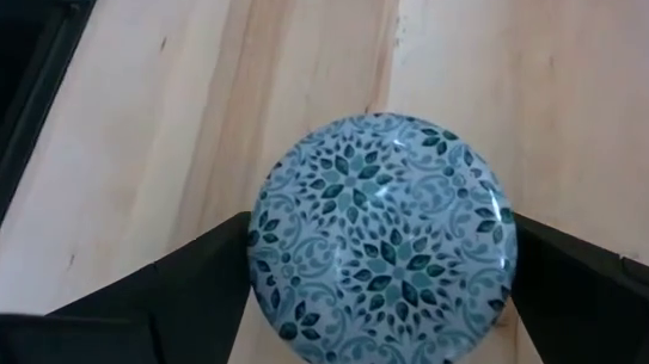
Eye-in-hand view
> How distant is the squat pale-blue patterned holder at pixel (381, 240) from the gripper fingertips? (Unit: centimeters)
approximately 1.8 centimeters
